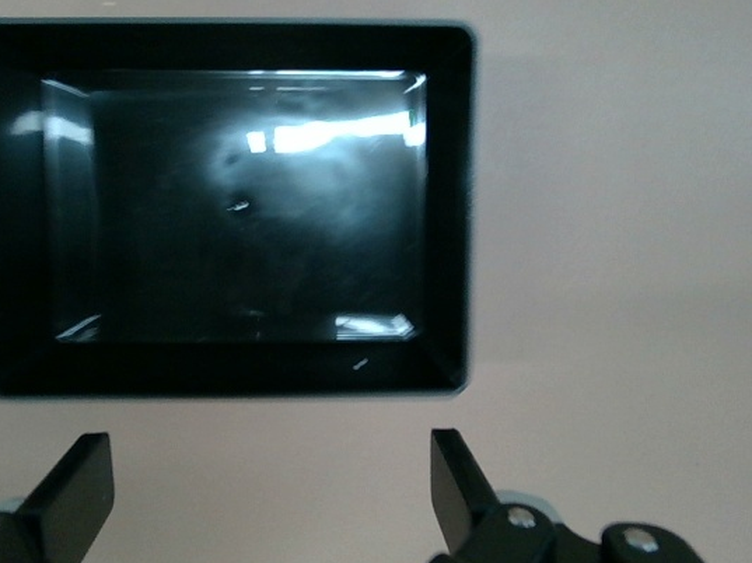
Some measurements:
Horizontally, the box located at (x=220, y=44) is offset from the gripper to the left.
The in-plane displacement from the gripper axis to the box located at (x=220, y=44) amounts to 1.8 inches to the left and 6.7 inches up.
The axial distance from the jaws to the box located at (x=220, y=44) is 9.0 inches.
